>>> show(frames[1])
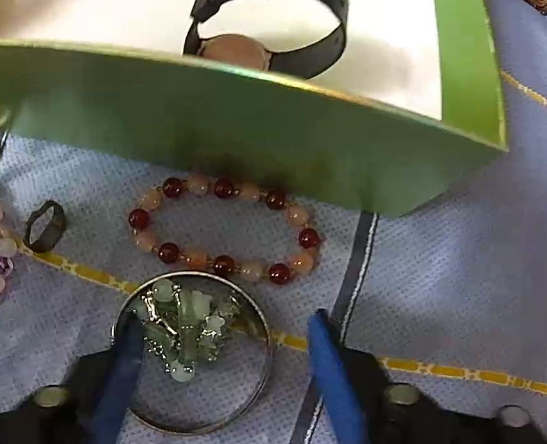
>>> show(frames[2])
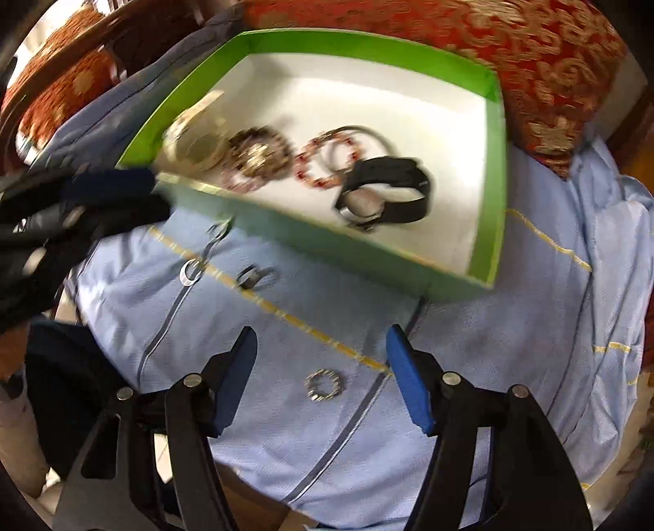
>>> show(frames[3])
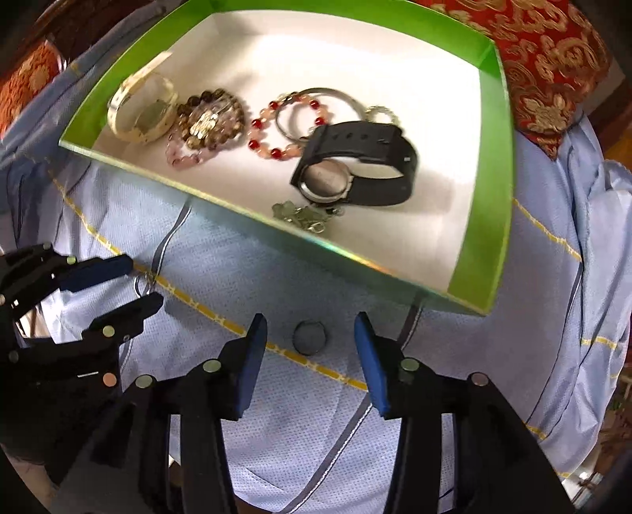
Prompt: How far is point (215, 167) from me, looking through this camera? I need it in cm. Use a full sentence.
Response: Along the camera's viewing axis, point (215, 167) is 17cm out.

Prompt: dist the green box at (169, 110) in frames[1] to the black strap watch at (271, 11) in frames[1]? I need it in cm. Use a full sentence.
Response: Measured point to point, the green box at (169, 110) in frames[1] and the black strap watch at (271, 11) in frames[1] are 9cm apart.

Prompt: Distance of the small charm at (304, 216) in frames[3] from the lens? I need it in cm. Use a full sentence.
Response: In camera coordinates, the small charm at (304, 216) in frames[3] has a depth of 15cm.

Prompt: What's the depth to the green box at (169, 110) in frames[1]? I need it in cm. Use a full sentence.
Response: Seen from the camera, the green box at (169, 110) in frames[1] lies at a depth of 9cm.

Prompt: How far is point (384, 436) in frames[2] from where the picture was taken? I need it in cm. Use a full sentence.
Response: Point (384, 436) in frames[2] appears at a camera distance of 16cm.

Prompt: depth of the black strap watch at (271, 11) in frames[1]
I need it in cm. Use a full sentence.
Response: Looking through the camera, the black strap watch at (271, 11) in frames[1] is about 16cm away.

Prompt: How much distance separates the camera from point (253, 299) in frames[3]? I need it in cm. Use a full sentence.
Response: The photo places point (253, 299) in frames[3] at a depth of 15cm.

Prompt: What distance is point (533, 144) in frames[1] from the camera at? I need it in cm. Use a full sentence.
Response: The scene depth at point (533, 144) in frames[1] is 16cm.

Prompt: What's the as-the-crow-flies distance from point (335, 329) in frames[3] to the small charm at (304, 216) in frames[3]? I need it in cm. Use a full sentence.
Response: The direct distance between point (335, 329) in frames[3] and the small charm at (304, 216) in frames[3] works out to 7cm.

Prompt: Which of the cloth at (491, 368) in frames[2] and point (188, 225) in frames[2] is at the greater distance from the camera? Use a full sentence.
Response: Depth comparison of the cloth at (491, 368) in frames[2] and point (188, 225) in frames[2]: the farther is point (188, 225) in frames[2].

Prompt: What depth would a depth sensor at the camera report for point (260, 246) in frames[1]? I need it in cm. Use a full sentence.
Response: Seen from the camera, point (260, 246) in frames[1] lies at a depth of 13cm.

